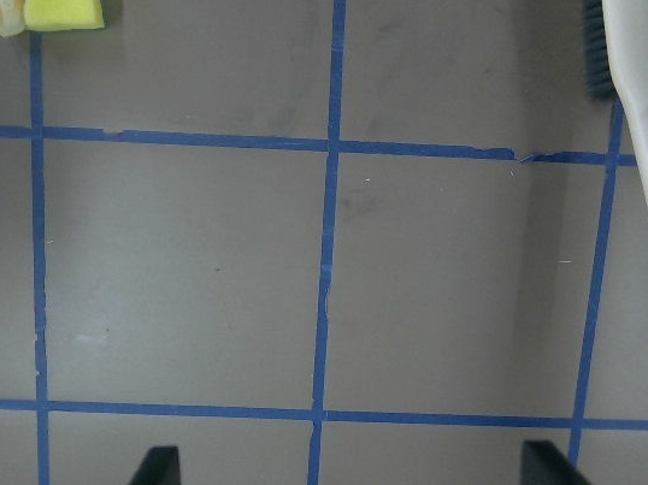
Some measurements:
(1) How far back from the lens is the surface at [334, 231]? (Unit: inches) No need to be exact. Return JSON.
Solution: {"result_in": 19}
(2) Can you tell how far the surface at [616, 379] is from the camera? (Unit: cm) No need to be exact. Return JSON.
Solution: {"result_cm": 51}
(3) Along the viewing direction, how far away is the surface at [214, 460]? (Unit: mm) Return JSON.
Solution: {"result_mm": 504}
